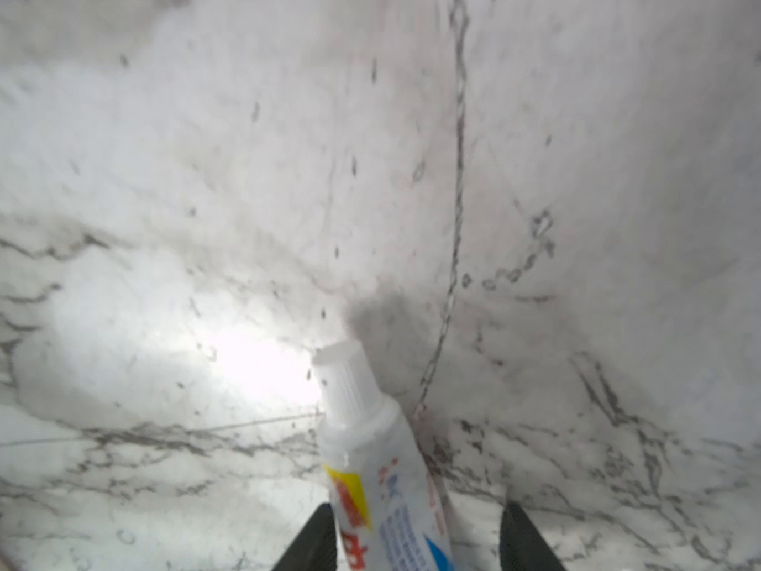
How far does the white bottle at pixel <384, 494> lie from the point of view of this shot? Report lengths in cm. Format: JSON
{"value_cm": 7.9}
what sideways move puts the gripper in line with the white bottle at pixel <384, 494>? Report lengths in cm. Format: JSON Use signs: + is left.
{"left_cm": 0.8}
